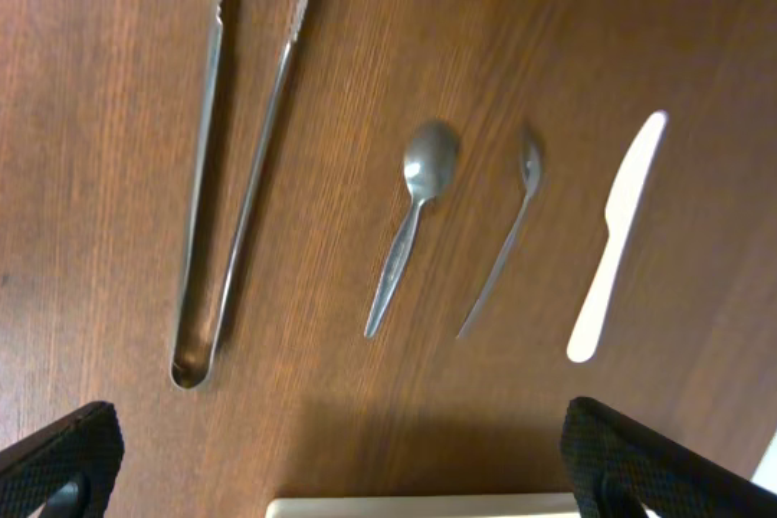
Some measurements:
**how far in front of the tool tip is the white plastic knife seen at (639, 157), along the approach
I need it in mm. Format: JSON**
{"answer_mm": 232}

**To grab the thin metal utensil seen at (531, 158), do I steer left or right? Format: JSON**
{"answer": "right"}

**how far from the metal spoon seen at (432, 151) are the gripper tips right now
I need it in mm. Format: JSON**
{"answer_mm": 198}

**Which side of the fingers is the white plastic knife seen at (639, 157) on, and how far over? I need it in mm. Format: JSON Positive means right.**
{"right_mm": 193}

